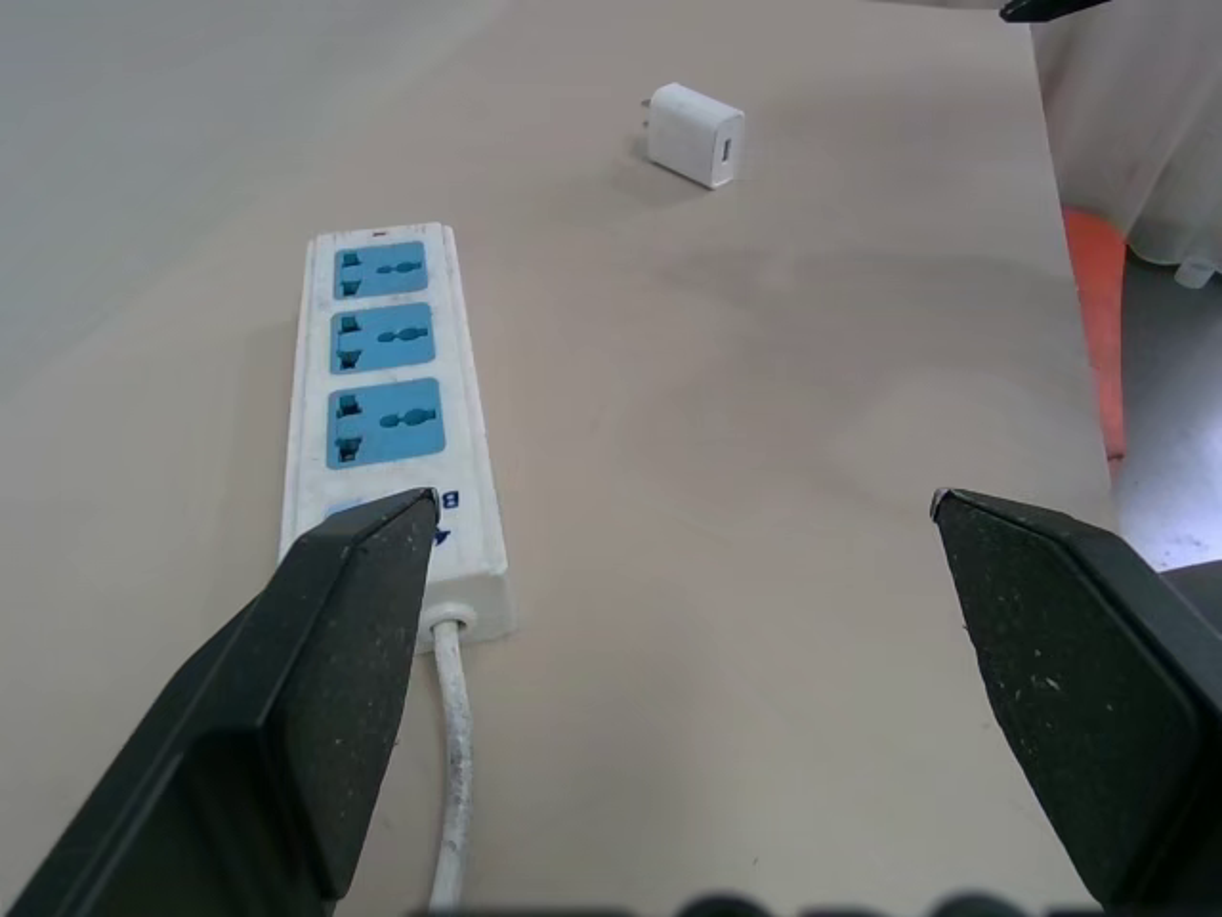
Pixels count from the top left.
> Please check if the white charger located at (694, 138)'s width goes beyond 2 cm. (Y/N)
Y
